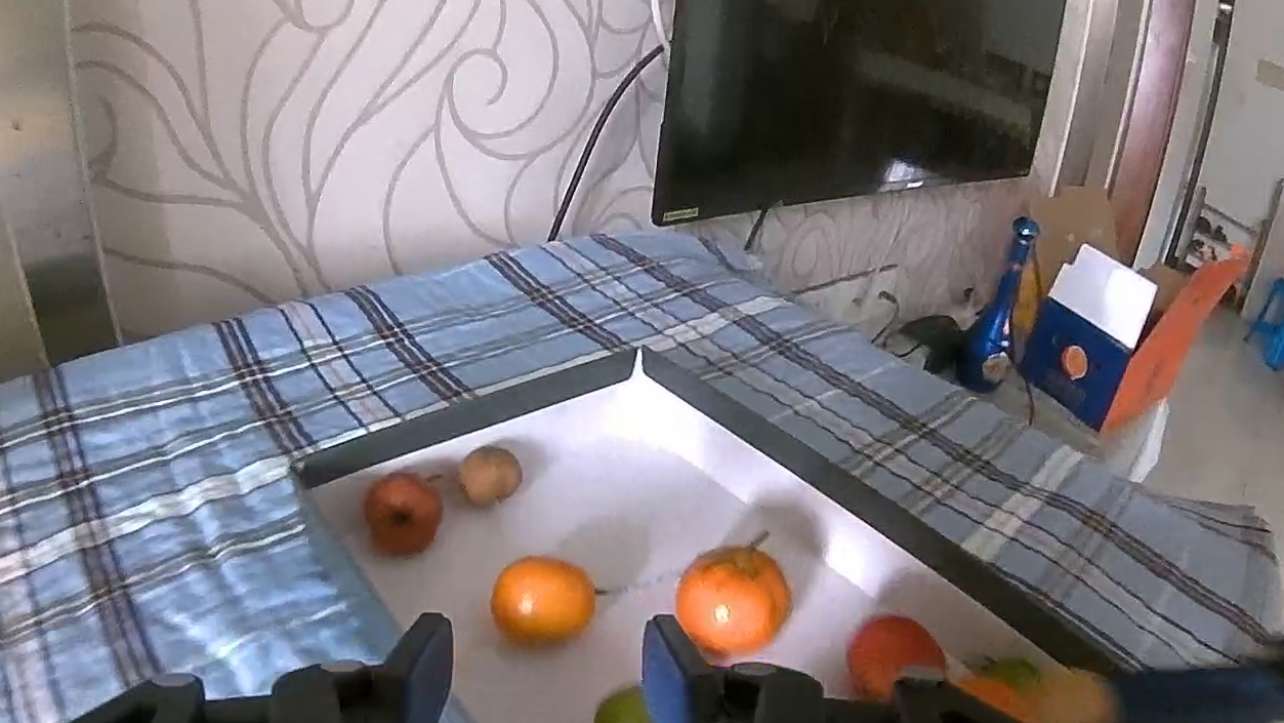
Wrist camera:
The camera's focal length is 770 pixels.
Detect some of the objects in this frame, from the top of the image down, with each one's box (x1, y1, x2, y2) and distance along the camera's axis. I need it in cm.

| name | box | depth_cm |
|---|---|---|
| brown cardboard box | [1013, 187, 1118, 343] | 122.7 |
| blue bottle | [957, 216, 1040, 394] | 114.6 |
| blue and orange box | [1021, 251, 1249, 432] | 109.0 |
| brown round fruit | [458, 445, 523, 506] | 31.0 |
| brown round fruit | [363, 472, 443, 557] | 28.4 |
| orange fruit | [675, 546, 791, 655] | 24.3 |
| orange fruit | [491, 556, 595, 644] | 24.7 |
| orange fruit | [846, 616, 947, 702] | 22.5 |
| green fruit | [977, 657, 1042, 693] | 21.6 |

